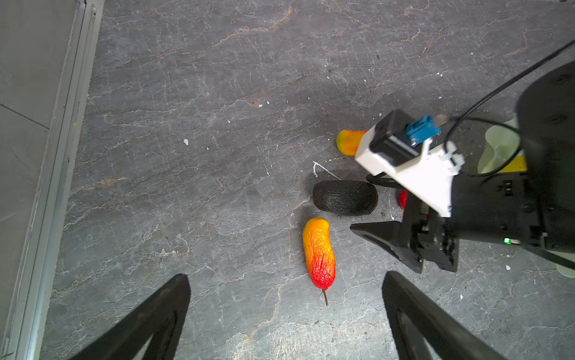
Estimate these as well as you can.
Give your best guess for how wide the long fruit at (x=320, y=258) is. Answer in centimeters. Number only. 3.6
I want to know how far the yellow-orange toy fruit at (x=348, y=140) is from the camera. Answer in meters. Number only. 0.295
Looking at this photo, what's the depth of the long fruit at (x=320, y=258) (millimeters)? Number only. 250
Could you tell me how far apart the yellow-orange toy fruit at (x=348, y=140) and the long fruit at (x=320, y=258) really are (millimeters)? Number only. 158
